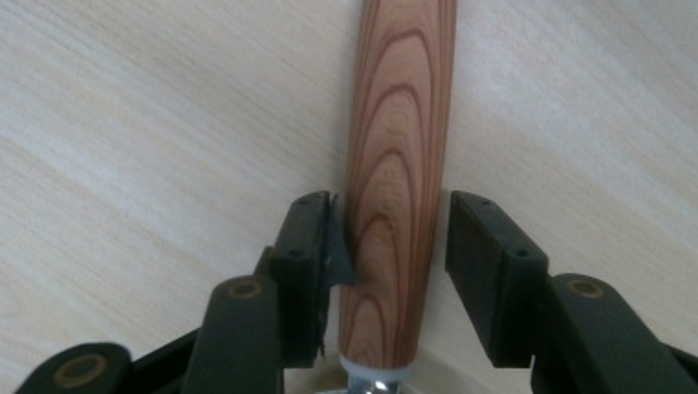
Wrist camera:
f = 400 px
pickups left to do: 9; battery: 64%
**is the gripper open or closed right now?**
open, with the handle between the fingers

**What is the depth value of the spot at <305, 26>? I need it in inches.**
It's roughly 4.1 inches from the lens.

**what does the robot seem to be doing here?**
picking up or putting down something by its handle

**How far does the point near <396, 160> sit from the spot at <305, 26>? I need it in inches.**
The distance is about 1.9 inches.

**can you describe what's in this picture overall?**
a brown wood-grain handle with a pale collar and a bit of shiny metal at its lower end lies on a light wood-look surface. two black gripper fingers with brass-coloured rings at their joints reach in from the bottom, one on each side of the handle. the rest of whatever the handle belongs to is out of view.

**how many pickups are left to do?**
9 pickups

